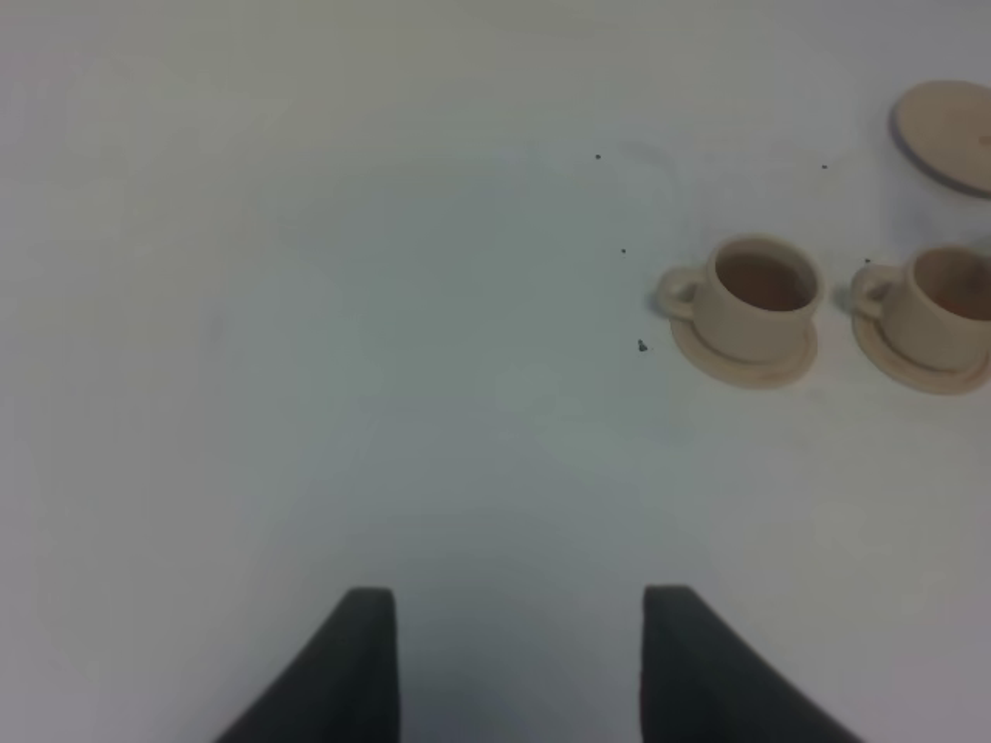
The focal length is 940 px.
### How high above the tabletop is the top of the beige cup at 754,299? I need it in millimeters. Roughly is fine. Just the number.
46

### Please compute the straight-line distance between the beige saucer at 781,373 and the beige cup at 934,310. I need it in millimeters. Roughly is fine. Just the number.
73

